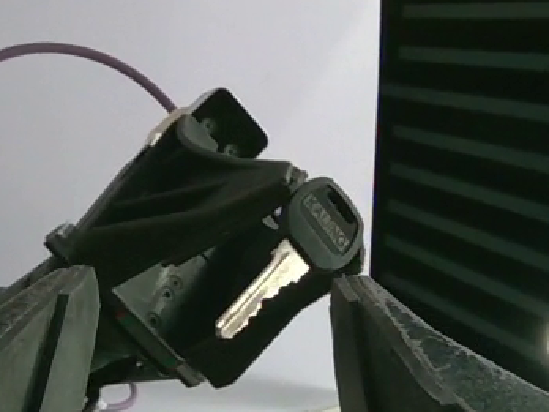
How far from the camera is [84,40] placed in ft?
2.526

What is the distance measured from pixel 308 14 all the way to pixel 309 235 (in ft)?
2.421

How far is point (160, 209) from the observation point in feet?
0.795

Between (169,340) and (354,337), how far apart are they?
5.43 inches

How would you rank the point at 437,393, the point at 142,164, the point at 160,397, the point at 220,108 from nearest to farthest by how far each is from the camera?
the point at 437,393
the point at 142,164
the point at 220,108
the point at 160,397

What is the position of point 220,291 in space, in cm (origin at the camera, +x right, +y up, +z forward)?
(-2.0, -3.0, 24.3)

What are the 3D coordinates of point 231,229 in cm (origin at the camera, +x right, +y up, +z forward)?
(-1.4, -0.7, 21.3)

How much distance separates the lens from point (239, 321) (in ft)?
0.759

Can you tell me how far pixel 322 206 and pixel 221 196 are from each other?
34 mm

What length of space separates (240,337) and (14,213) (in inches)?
23.91

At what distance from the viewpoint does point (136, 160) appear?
292mm

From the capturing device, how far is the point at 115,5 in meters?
0.779

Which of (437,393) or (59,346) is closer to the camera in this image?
(437,393)

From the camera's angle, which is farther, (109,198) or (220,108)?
(220,108)

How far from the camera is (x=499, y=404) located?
80 millimetres

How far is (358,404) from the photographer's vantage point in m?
0.120

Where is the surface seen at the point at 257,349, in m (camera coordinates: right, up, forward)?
(-0.006, -0.050, 0.239)

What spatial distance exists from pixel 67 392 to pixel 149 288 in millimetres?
123

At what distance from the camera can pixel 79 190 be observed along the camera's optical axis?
2.627 ft

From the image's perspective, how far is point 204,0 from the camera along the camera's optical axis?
2.718 ft

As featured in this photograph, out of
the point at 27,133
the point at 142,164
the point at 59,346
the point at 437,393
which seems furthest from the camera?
the point at 27,133

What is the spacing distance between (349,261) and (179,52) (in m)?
0.661

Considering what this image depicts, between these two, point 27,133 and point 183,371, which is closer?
point 183,371
